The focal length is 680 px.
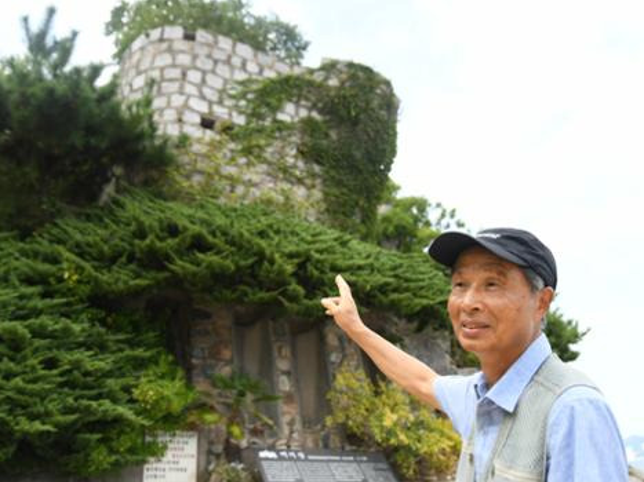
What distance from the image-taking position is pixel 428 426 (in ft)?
28.1

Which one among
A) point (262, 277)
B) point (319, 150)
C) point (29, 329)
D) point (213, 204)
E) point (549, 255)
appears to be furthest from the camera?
point (319, 150)

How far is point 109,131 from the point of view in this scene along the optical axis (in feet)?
28.8

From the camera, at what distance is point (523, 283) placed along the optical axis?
5.85 feet

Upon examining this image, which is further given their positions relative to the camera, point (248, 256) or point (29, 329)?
point (248, 256)

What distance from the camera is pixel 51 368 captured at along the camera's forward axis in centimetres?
667

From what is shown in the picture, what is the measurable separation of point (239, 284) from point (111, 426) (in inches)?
85.6

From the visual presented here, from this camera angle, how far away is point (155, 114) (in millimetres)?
11023

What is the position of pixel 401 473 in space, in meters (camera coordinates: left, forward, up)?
(-1.01, 8.47, -2.93)

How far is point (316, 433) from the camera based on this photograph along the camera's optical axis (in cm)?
887

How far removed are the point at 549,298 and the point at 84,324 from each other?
617 cm

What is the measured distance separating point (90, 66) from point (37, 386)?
412cm

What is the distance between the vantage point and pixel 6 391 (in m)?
6.03

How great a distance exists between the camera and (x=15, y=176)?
8683 millimetres

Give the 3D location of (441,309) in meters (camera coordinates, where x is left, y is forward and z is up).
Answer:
(-1.61, 9.02, -0.91)

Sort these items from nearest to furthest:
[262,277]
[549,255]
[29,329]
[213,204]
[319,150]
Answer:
[549,255] → [29,329] → [262,277] → [213,204] → [319,150]

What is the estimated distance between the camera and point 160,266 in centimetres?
803

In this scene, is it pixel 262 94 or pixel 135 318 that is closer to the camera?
pixel 135 318

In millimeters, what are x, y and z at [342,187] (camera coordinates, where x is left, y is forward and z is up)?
(-357, 11599, 908)

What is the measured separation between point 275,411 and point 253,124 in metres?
5.05

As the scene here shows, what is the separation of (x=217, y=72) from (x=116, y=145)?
3.04 metres

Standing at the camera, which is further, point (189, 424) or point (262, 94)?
point (262, 94)

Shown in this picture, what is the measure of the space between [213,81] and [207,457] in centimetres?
633
